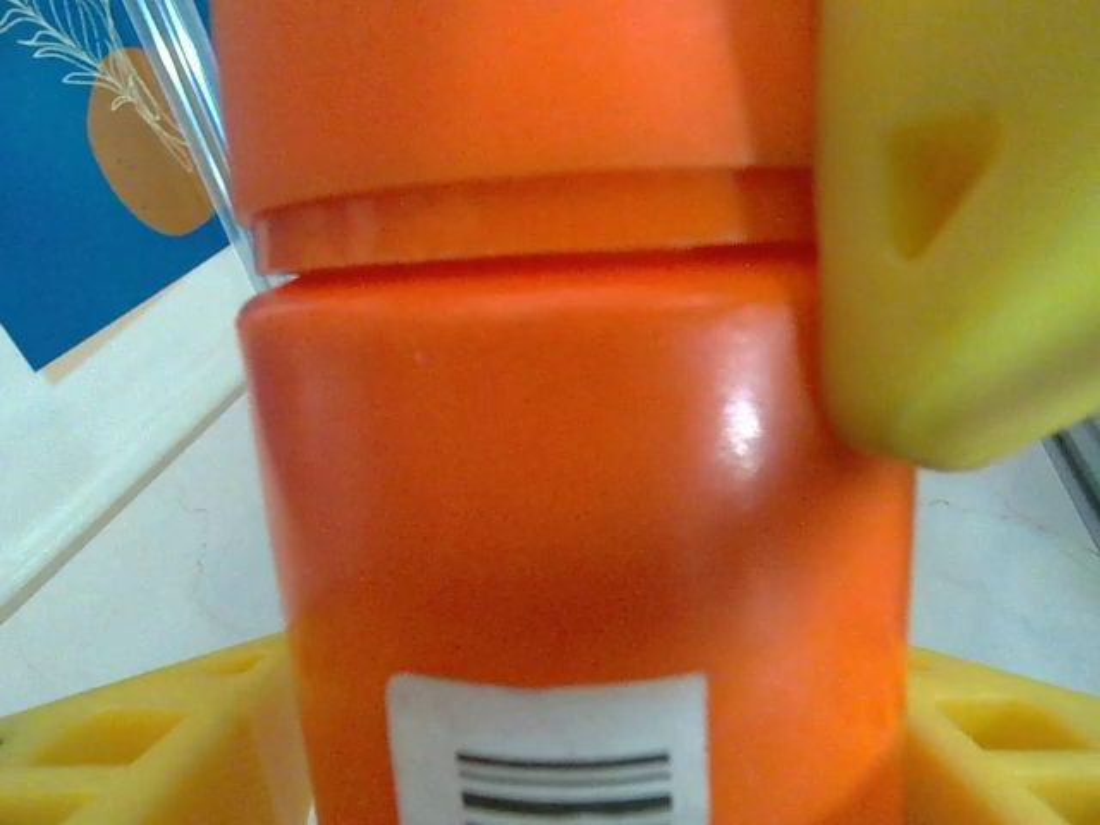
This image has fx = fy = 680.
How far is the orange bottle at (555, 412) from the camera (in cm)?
5.1
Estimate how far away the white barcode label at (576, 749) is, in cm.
5.4
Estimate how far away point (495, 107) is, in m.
0.042
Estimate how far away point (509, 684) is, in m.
0.049
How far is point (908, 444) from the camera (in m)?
0.041
